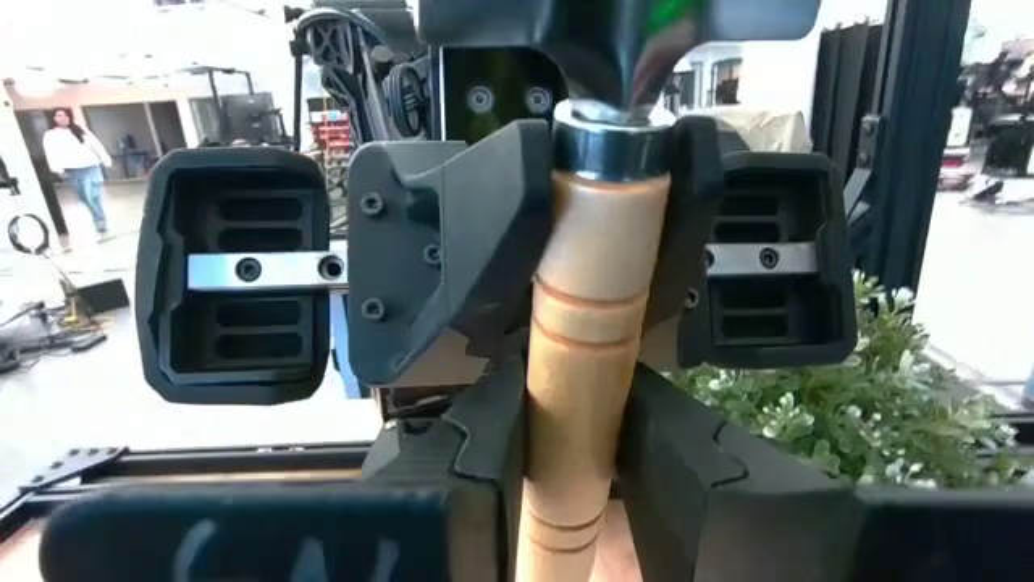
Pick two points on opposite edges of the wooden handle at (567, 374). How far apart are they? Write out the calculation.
Physical span ≈ 1.7 cm
Endpoints: (528, 368), (629, 385)
Span in pixels = √((629 − 528)² + (385 − 368)²) = 102 px
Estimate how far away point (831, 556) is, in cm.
4.2
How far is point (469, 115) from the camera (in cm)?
15.6
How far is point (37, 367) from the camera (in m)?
3.043
